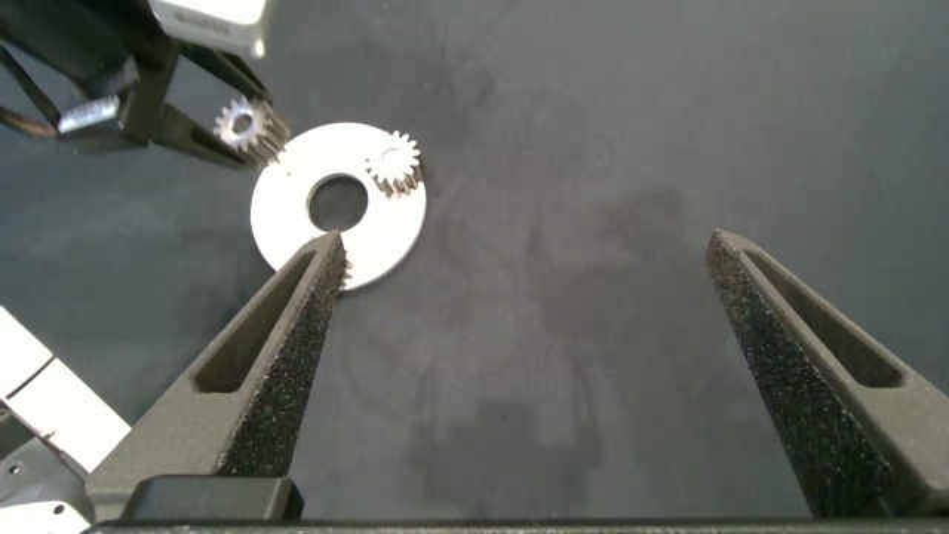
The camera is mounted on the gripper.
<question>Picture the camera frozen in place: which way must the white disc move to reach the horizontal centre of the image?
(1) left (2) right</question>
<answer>(2) right</answer>
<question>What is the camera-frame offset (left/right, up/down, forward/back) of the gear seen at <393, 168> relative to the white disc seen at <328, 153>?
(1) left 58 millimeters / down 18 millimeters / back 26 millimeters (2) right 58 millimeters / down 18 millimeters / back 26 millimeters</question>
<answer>(2) right 58 millimeters / down 18 millimeters / back 26 millimeters</answer>
